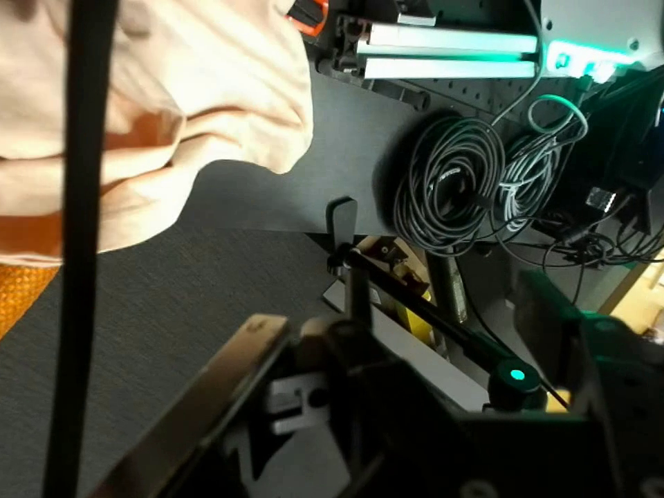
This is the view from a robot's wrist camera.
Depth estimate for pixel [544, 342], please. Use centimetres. 14.2 centimetres
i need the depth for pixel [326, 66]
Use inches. 16.2 inches
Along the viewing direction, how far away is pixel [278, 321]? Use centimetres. 12.4 centimetres
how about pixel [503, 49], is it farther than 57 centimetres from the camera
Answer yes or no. no
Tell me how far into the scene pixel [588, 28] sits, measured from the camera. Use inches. 17.8 inches
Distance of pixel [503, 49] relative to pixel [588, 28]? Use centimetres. 8.6 centimetres
